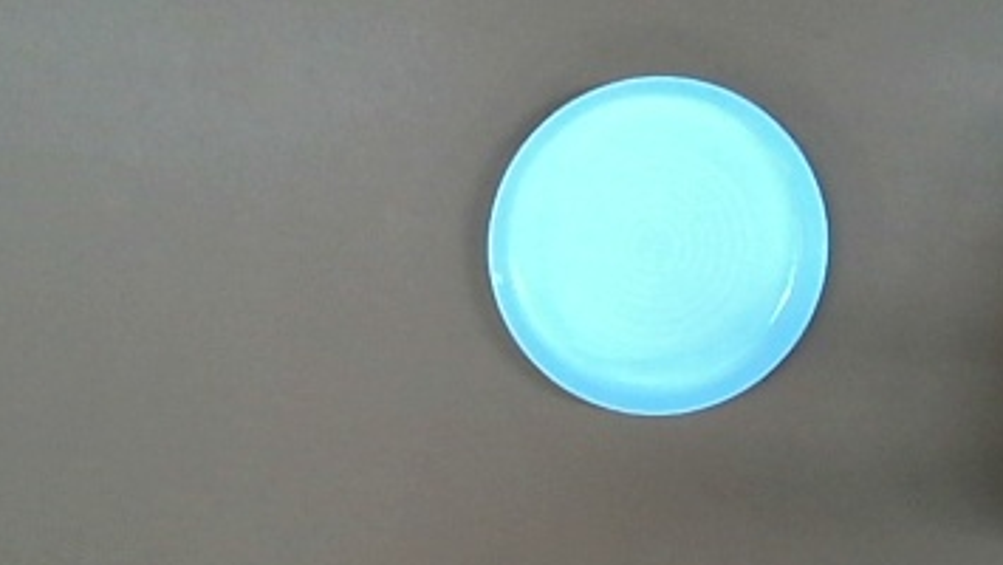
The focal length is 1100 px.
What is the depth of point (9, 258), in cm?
62.4
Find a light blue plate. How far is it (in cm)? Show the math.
Pixel: (662, 213)
Opposite edges: (490, 245), (829, 245)
Apparent span = 829 - 490 = 339 px
Actual span: about 18.6 cm
Distance = focal length * actual span / apparent span = 1100 * 18.6 / 339 = 60.4 cm
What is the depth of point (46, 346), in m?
0.631
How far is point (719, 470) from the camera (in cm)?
63.7
